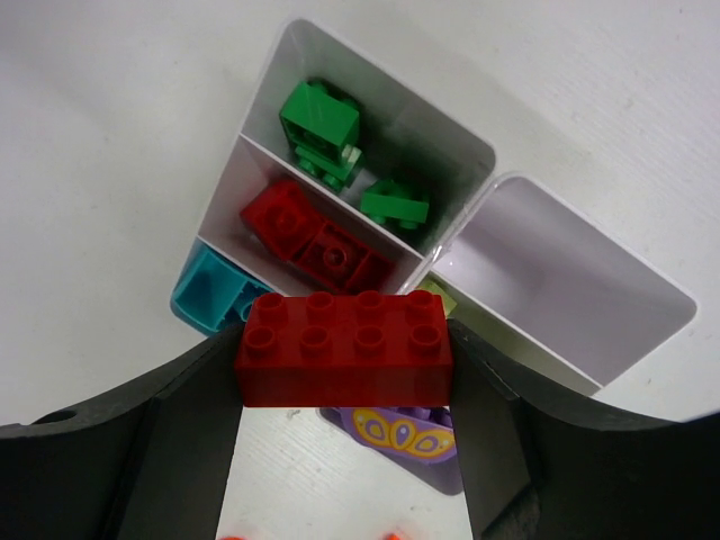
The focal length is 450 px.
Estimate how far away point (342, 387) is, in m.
0.128
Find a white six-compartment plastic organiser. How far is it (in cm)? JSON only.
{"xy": [538, 281], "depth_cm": 29.8}
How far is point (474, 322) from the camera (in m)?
0.288
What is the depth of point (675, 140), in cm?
29.4
